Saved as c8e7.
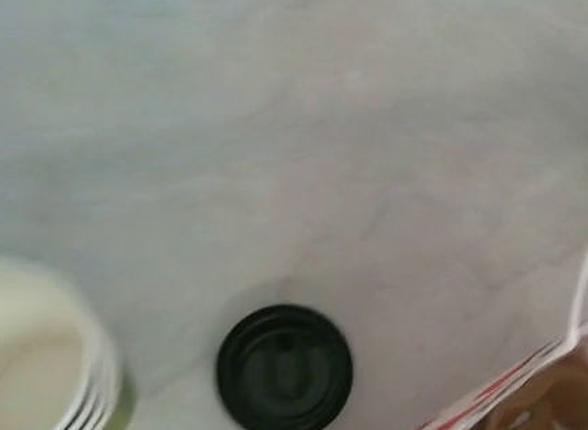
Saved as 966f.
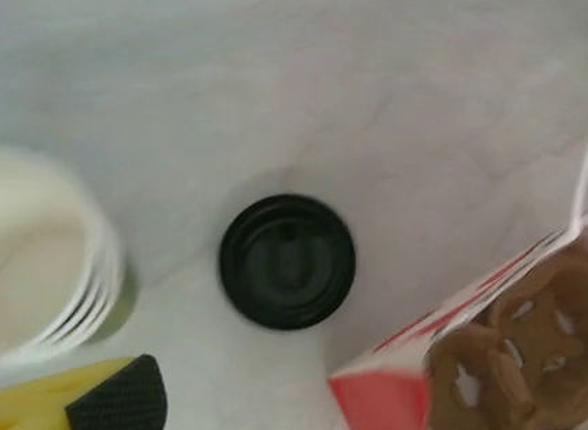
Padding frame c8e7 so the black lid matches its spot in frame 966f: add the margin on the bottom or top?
bottom

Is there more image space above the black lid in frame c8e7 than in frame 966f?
yes

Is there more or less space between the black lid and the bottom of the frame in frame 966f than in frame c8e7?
more

